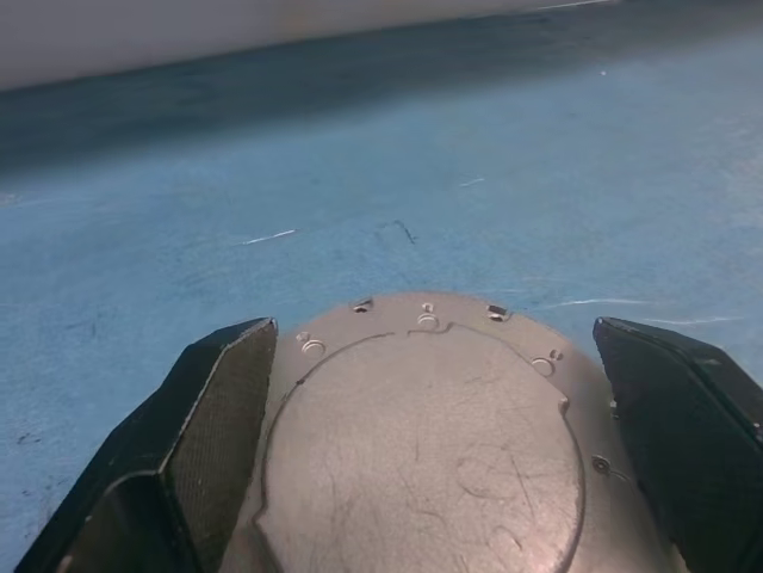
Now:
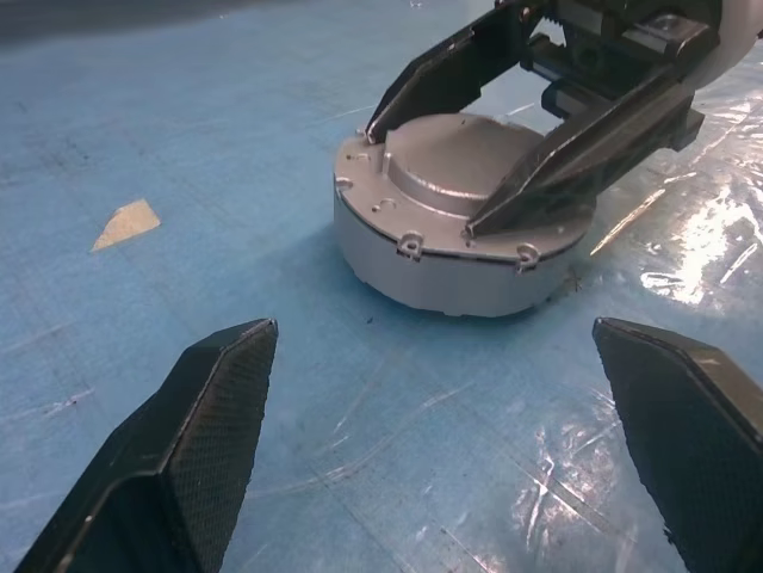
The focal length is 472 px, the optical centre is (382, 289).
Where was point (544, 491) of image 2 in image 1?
out of view
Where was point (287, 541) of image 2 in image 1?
out of view
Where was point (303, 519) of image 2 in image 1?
out of view
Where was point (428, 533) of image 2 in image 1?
out of view
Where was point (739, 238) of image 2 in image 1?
out of view
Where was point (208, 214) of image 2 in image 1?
out of view
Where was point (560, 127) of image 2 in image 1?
out of view
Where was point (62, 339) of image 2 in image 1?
out of view
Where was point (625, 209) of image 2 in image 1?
out of view
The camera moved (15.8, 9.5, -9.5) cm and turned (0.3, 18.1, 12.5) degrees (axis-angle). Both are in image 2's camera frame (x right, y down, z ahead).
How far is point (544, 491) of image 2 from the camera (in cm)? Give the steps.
Same point in image 1: out of view, so can't triangulate
Estimated depth ≈ 12.3 cm
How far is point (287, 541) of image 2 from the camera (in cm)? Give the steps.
Same point in image 1: out of view, so can't triangulate
Estimated depth ≈ 11.3 cm
